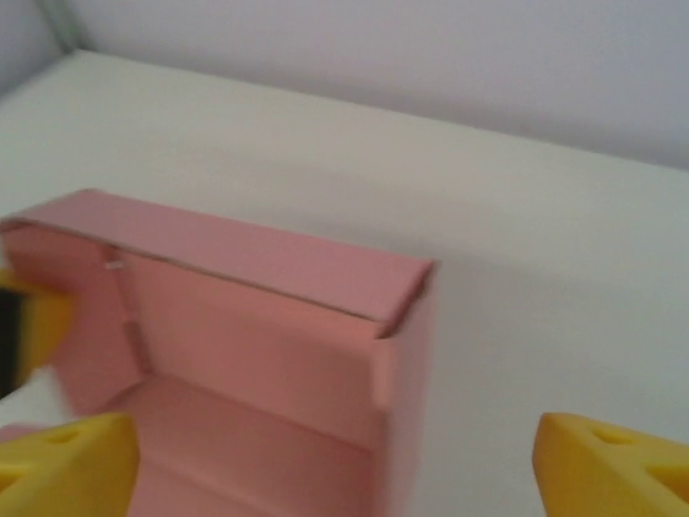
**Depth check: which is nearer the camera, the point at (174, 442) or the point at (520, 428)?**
the point at (174, 442)

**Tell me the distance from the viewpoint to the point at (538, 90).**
47.7 cm

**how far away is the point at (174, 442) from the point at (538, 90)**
45.3 cm

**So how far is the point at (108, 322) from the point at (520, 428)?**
24.3 cm

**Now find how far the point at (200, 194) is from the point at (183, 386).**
26.6 cm

